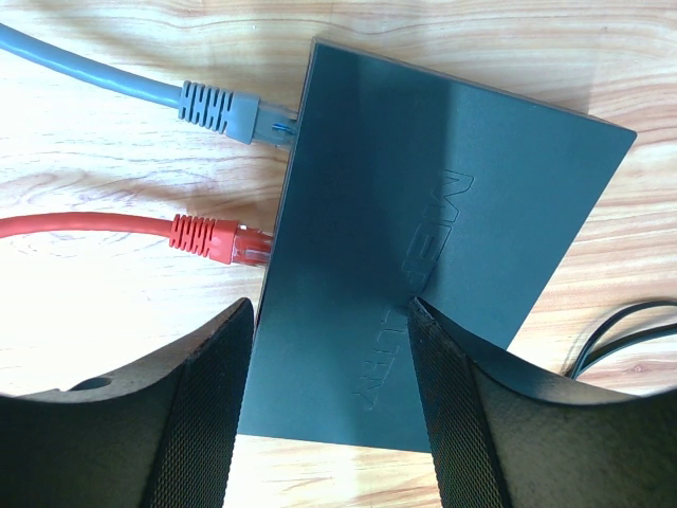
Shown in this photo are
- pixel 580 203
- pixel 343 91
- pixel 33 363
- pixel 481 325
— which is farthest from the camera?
pixel 33 363

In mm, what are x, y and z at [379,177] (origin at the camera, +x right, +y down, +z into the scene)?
(14, -22, 122)

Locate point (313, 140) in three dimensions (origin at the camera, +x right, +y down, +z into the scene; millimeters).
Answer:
(-6, -32, 116)

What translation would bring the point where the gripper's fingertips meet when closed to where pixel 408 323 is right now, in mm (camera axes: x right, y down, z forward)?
(29, 6, 2)

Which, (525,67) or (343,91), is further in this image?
(525,67)

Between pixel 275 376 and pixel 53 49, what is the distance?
0.13m

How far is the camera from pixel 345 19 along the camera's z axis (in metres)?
0.12

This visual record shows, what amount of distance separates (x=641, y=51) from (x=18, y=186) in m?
0.22

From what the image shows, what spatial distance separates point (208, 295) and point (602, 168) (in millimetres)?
150

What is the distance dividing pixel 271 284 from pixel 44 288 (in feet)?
0.33

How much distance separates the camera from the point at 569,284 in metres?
0.18

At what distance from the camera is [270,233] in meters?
0.16

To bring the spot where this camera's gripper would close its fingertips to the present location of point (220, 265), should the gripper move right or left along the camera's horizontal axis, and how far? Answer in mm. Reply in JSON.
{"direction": "left", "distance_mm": 44}

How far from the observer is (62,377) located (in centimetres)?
19.0

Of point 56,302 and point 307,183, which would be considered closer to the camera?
point 307,183

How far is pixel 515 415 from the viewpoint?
0.209ft

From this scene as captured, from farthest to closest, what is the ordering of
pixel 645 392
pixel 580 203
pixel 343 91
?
pixel 645 392, pixel 580 203, pixel 343 91

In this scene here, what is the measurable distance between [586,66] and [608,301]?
108 mm

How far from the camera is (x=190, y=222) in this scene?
0.14 metres

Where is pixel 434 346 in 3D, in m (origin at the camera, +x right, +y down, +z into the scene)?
(0.028, 0.026, 0.113)

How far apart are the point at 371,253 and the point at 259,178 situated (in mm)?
49

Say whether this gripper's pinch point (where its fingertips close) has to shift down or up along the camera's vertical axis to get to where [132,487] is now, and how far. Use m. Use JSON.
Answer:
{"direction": "down", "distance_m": 0.018}

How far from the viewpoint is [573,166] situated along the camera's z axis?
12.5cm

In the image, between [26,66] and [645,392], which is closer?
[26,66]

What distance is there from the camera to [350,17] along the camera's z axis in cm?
12.3

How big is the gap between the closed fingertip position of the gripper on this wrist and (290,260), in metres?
0.03

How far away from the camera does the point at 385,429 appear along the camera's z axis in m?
0.18
